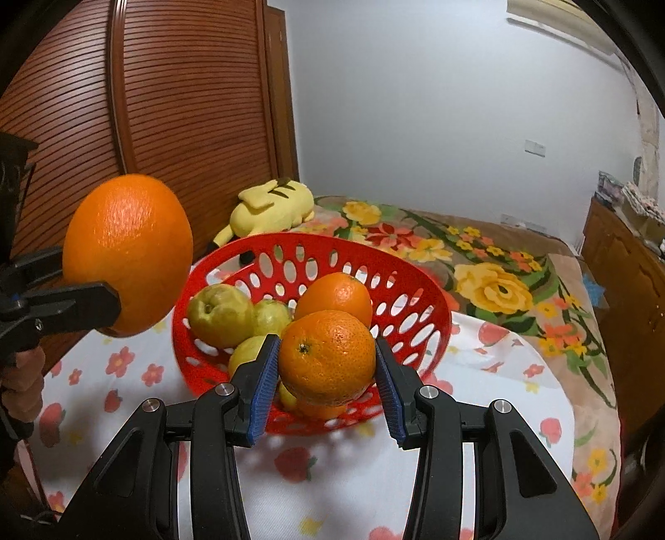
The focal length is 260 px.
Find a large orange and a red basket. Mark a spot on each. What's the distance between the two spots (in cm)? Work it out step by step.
Large orange: pixel (340, 291), depth: about 24.2 cm
Red basket: pixel (412, 312), depth: about 23.8 cm
Difference in the image plane: about 7.3 cm
Depth difference = 24.2 - 23.8 = 0.4 cm
Distance = sqrt(difference in the image plane^2 + depth difference^2) = sqrt(7.3^2 + 0.4^2) = 7.3 cm
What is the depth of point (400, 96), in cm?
148.0
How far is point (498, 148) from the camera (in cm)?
135.3
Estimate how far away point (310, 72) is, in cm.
162.3
